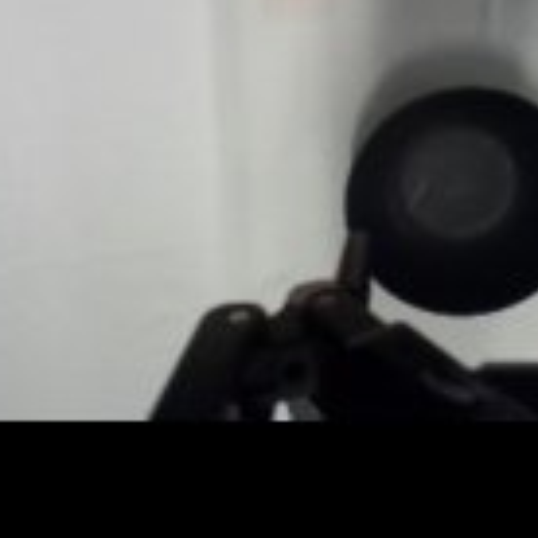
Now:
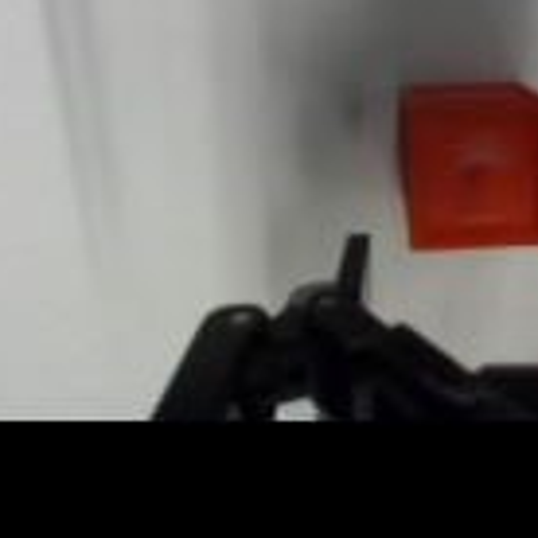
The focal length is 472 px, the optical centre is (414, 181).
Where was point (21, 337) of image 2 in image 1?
[26, 59]
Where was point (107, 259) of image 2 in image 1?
[81, 3]
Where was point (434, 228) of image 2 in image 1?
out of view
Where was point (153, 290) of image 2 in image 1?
[110, 28]
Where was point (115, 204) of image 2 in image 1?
out of view
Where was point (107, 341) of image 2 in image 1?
[80, 65]
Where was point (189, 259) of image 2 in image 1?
[132, 6]
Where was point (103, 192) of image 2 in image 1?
out of view
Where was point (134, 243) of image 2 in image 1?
out of view
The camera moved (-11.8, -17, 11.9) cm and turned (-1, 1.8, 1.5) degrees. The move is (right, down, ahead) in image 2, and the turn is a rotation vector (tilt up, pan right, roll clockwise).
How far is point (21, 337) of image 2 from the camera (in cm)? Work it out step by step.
In image 1: (26, 59)
Lens distortion: small
Corrected for the turn = (26, 59) rotated by (1, -1.8, -1.5) degrees = (-5, 57)
Disparity in y = 57 - 337 = -280 px
Pixels from centre = 57 - 181 = -124 px
Depth = (focal length * move down - pixels from centre * move ahead) / disparity = (472 * (-17) - (-124) * 11.9) / (-280) = (-8024 - (-1475.6)) / (-280) = -6548.4 / (-280) = 23.4 cm
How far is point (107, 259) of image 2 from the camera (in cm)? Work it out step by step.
In image 1: (81, 3)
Lens distortion: small
Corrected for the turn = (81, 3) rotated by (1, -1.8, -1.5) degrees = (51, -2)
Disparity in y = -2 - 259 = -261 px
Pixels from centre = -2 - 181 = -183 px
Depth = (focal length * move down - pixels from centre * move ahead) / disparity = (472 * (-17) - (-183) * 11.9) / (-261) = (-8024 - (-2177.7)) / (-261) = -5846.3 / (-261) = 22.4 cm
